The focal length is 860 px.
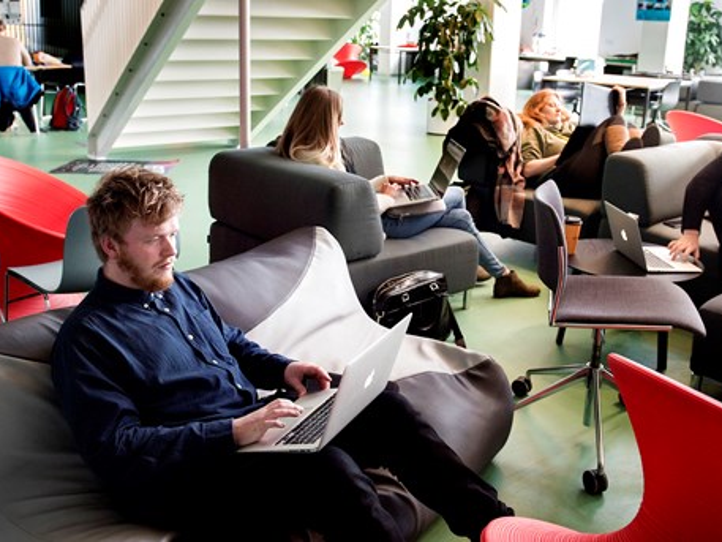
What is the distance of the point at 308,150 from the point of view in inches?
168

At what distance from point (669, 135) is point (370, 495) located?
4769mm

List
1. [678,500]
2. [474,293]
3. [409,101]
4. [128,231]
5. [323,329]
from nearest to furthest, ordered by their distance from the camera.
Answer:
[678,500], [128,231], [323,329], [474,293], [409,101]

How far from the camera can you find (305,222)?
3.92m

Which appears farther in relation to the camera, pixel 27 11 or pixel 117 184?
pixel 27 11

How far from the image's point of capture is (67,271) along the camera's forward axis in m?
3.60

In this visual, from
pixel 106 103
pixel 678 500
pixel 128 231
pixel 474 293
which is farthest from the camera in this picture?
pixel 106 103

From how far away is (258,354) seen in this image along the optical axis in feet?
8.43

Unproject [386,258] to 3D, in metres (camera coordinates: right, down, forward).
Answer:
(0.12, -0.06, 4.21)

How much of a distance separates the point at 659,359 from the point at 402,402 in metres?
2.03

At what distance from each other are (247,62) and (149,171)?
3746mm

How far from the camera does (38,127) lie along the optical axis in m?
11.2

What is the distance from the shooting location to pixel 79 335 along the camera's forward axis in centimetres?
205

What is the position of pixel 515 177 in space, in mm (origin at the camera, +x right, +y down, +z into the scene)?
(1023, -616, 5707)

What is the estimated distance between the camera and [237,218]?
4.31 meters

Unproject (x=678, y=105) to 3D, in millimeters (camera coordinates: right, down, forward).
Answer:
(4650, -2429, 12626)

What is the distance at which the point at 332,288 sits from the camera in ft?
11.1

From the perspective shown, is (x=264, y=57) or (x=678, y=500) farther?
(x=264, y=57)

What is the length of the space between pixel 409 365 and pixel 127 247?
132cm

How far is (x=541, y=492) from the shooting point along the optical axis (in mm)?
2991

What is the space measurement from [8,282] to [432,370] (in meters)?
2.27

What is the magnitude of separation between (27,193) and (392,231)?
196cm

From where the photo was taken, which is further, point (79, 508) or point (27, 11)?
point (27, 11)
